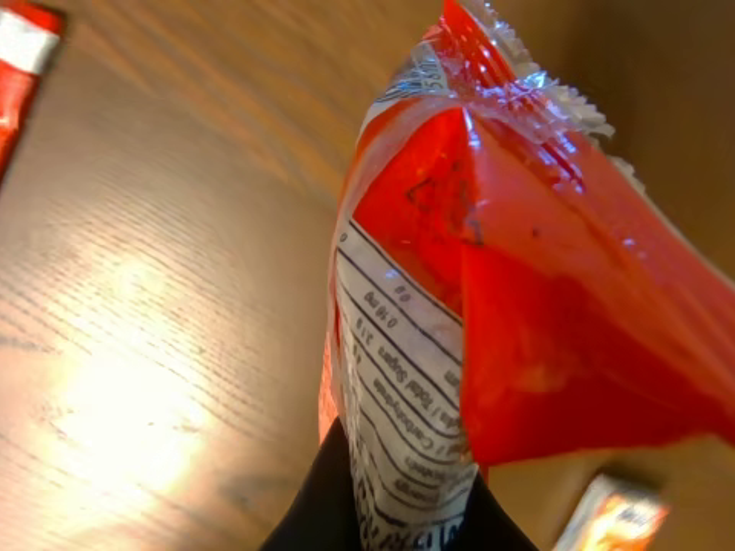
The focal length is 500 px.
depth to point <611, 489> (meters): 0.36
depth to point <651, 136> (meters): 0.31
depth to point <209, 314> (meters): 0.33
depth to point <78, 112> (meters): 0.30
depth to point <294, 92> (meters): 0.30
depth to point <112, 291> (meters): 0.32
